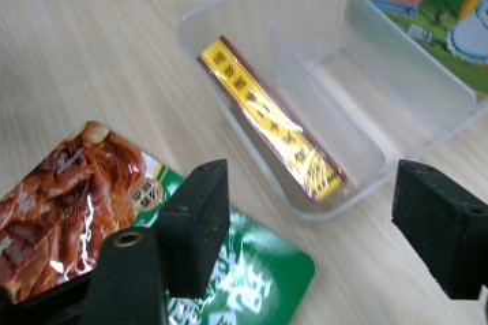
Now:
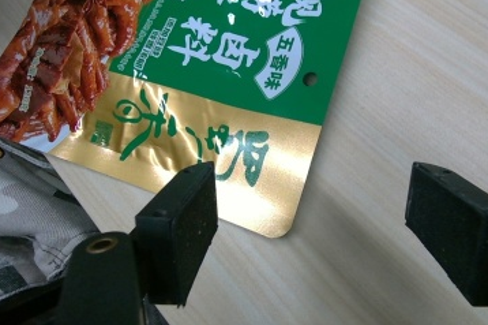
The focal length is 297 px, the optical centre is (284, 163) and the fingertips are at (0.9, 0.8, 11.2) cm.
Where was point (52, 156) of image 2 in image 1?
out of view
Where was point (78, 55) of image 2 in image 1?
[39, 263]
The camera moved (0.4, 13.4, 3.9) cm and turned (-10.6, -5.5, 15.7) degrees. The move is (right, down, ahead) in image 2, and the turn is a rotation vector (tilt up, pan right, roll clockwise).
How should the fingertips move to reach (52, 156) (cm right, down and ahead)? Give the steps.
In image 1: out of view, so can't triangulate
Depth by eye ≈ 18.4 cm
Right of the camera ≈ -14.6 cm
Down from the camera ≈ -0.4 cm
Offset = (right, down, depth) - fingertips = (-14.6, -0.4, 18.4) - (0.9, 0.8, 11.2) = (-15.5, -1.2, 7.2) cm
Between the fingers? no
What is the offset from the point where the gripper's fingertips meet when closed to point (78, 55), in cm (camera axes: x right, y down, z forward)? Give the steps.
In image 1: (39, 263)
Lens distortion: small
Without the rotation = (39, 263) rotated by (10.6, 5.5, -15.7) degrees = (119, 252)
Disparity in y = 252 - 55 = 197 px
Pixels from centre = 252 - 163 = 89 px
Depth = (focal length · move down - pixels from centre · move ahead) / disparity = (297 · 13.4 - 89 · 3.9) / 197 = (3979.8 - 347.1) / 197 = 3632.7 / 197 = 18.4 cm
Right of the camera ≈ -13.0 cm
Down from the camera ≈ -6.8 cm
Offset = (right, down, depth) - fingertips = (-13.0, -6.8, 18.4) - (0.9, 0.8, 11.2) = (-13.9, -7.6, 7.2) cm
Between the fingers? no
